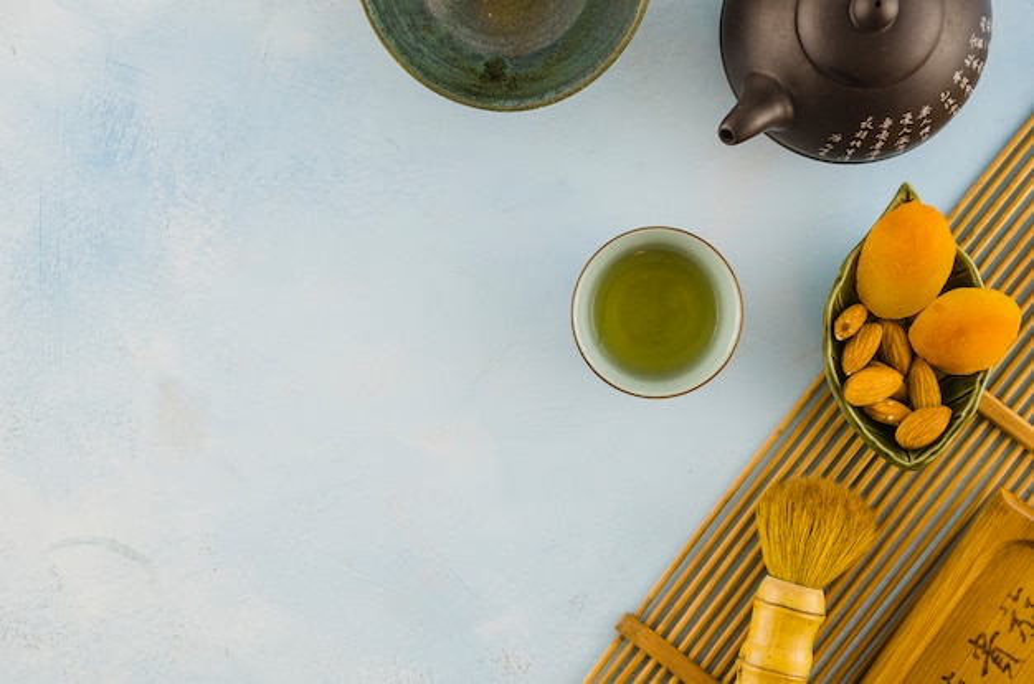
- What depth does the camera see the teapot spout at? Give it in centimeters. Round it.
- 50cm.
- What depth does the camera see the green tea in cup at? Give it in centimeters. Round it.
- 57cm.
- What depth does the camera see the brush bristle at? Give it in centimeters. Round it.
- 55cm.
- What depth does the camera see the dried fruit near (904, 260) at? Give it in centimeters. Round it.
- 52cm.
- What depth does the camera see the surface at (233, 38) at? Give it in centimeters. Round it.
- 58cm.
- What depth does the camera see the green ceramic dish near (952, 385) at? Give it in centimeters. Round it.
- 54cm.
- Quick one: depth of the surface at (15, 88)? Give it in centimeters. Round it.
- 58cm.
